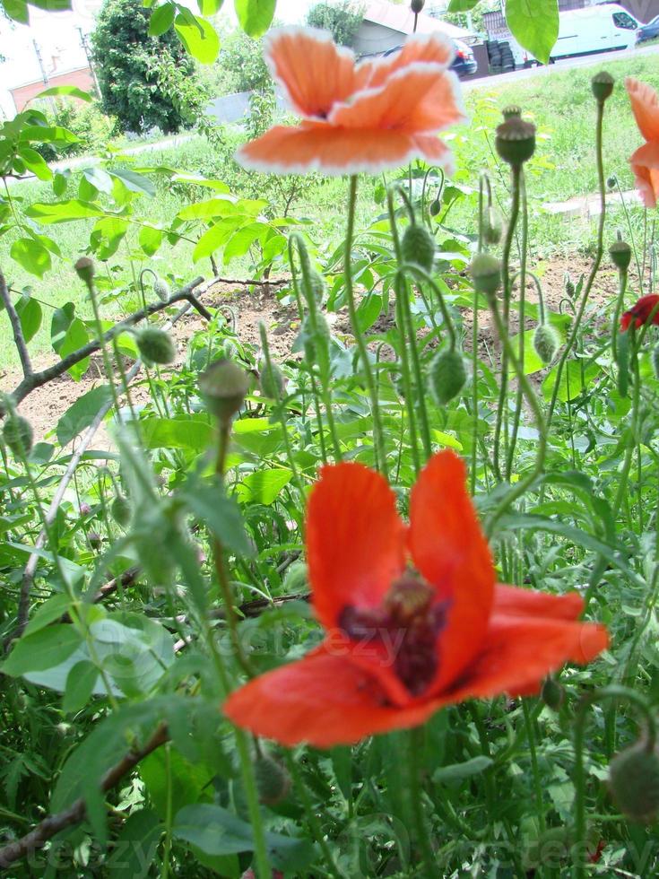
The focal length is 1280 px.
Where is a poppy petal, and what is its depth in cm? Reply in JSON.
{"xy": [451, 561], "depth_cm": 32.5}
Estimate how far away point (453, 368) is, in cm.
42.4
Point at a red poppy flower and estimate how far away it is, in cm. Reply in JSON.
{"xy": [407, 615], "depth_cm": 32.3}
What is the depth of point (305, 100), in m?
0.412
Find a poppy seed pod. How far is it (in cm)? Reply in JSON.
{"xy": [224, 388], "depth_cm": 30.9}
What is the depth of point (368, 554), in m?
0.339
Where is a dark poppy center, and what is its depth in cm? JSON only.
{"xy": [402, 630], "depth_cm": 32.7}
